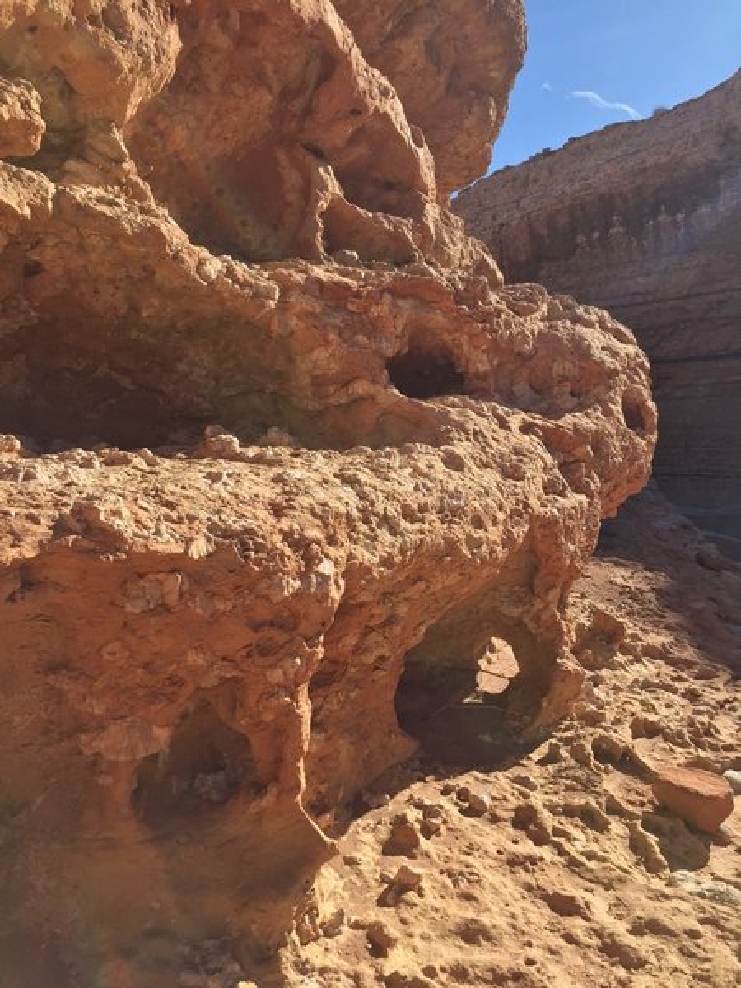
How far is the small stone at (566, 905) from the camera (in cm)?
318.0
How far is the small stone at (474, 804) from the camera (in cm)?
362.5
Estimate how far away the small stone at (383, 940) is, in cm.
273.4
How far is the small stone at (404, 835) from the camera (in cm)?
324.2
